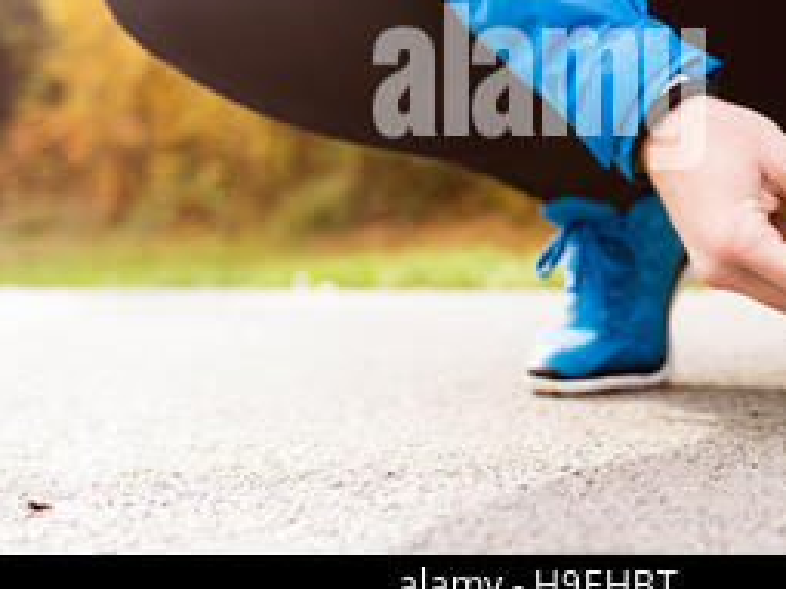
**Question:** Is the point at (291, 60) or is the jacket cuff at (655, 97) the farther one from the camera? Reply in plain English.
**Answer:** The point at (291, 60) is farther.

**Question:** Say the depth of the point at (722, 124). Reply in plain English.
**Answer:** Around 32.9 inches.

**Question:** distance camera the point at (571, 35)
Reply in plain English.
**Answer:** It's about 35.1 inches away.

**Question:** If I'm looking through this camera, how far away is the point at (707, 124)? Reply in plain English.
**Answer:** I'd say 33.0 inches.

